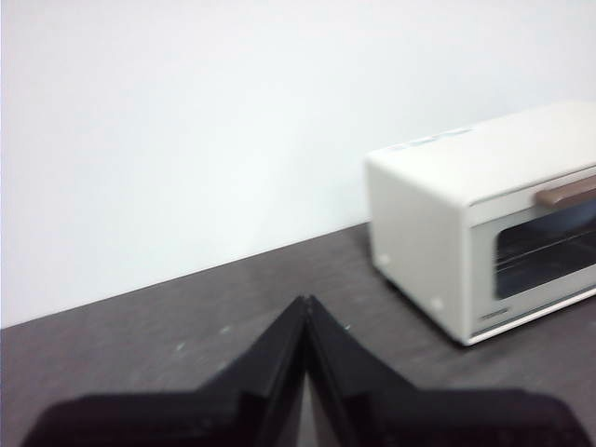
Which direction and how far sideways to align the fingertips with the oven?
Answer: 153 mm right.
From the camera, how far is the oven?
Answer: Approx. 405 mm.
